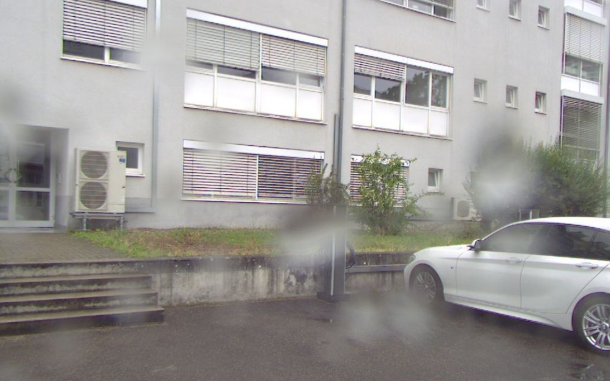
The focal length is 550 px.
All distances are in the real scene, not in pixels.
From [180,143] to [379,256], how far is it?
239 inches

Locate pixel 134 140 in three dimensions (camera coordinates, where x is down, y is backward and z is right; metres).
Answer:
(-1.13, -12.81, -4.03)

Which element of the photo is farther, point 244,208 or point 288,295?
point 244,208

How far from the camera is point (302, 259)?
8.76 meters

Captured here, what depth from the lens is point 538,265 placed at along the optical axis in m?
6.77

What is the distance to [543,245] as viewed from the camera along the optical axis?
6.74m

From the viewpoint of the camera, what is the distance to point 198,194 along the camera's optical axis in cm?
1377

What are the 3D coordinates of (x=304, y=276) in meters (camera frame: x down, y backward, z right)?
(1.33, -8.78, -0.02)

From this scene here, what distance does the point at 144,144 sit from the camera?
1285 centimetres

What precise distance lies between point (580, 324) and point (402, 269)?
2971mm

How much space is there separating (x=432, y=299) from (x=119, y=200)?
283 inches

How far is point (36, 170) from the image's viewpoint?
16.1m

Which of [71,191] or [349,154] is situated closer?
[71,191]

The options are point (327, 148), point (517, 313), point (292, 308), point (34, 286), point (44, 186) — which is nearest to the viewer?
point (34, 286)

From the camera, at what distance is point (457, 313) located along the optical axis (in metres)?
7.72

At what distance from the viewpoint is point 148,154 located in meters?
12.9

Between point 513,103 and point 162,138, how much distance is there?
13424 millimetres

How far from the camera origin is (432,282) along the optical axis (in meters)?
8.17

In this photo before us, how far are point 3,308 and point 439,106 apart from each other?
15549mm

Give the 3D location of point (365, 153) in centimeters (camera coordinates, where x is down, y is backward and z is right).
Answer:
(-91, -1461, 157)

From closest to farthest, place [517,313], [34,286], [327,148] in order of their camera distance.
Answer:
[34,286] < [517,313] < [327,148]

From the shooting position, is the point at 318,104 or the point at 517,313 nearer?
the point at 517,313

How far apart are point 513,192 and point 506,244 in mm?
7043
